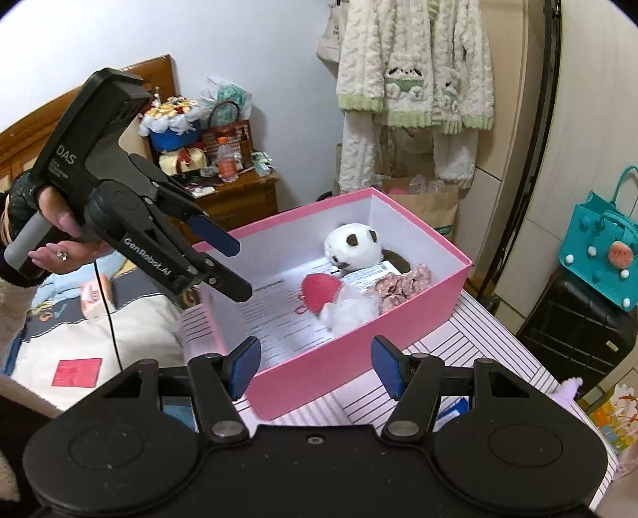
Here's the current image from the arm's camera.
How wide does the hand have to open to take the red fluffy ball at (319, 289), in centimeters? 5.3 cm
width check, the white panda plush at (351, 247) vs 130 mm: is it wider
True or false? False
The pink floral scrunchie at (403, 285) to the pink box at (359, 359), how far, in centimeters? 12.6 cm
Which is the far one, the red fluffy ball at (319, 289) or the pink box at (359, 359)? The red fluffy ball
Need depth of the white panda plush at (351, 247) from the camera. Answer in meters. 0.393 m
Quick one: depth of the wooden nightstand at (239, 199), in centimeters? 102.0 cm
